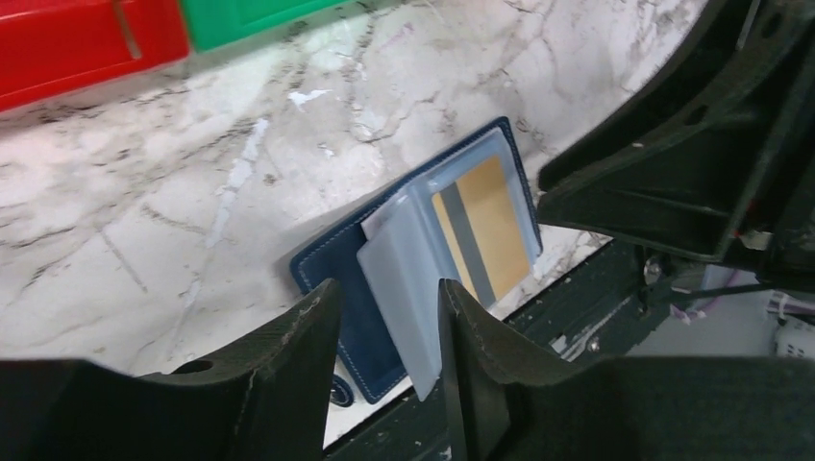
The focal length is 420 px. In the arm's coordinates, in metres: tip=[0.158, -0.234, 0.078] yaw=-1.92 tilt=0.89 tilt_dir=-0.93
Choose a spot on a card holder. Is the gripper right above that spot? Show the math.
Card holder: at (327, 259)
Spot straight below the gripper: (322, 257)
Error right in the image ≈ 0.003 m
Error up in the image ≈ -0.002 m
Image right, in the arm's axes = (cos(yaw), sin(yaw)) = (cos(-1.92), sin(-1.92)) = (-0.342, -0.940)
Image up, in the arm's axes = (-sin(yaw), cos(yaw)) = (0.940, -0.342)
Move = error right · image right + error up · image up = 0.003 · (-0.342, -0.940) + (-0.002) · (0.940, -0.342) = (-0.003, -0.002) m
New position = tip + move = (0.158, -0.234) + (-0.003, -0.002) = (0.155, -0.236) m
Length of the move = √((-0.003)² + (-0.002)²) = 0.004 m
Lined up (within 0.02 m)? 0.004 < 0.02, so yes
